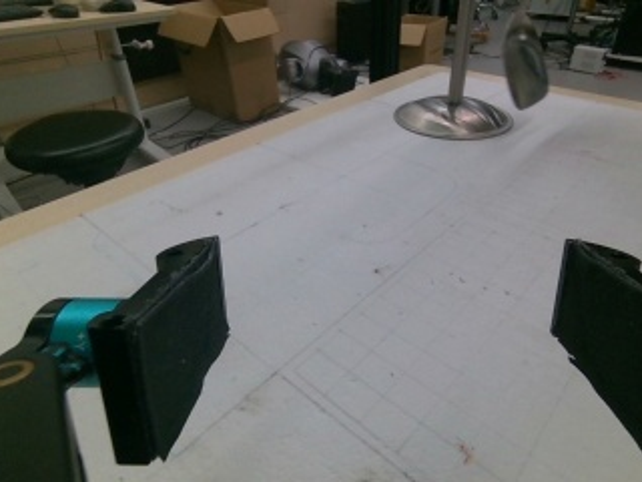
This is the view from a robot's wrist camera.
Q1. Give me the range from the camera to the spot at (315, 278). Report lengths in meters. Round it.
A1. 0.31 m

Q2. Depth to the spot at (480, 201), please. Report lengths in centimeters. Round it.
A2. 38 cm

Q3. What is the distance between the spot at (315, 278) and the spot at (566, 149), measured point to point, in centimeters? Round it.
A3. 34 cm

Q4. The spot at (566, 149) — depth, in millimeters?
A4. 469 mm

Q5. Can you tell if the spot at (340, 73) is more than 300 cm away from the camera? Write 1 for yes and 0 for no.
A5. 0

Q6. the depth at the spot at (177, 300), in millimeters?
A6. 78 mm

